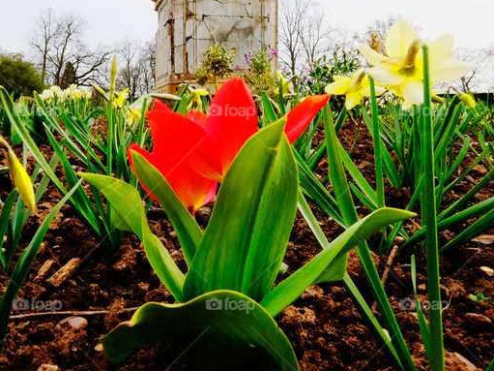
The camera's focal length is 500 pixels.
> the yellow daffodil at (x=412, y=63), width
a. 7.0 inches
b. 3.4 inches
b.
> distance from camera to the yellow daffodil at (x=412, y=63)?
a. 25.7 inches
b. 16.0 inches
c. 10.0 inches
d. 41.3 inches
b.
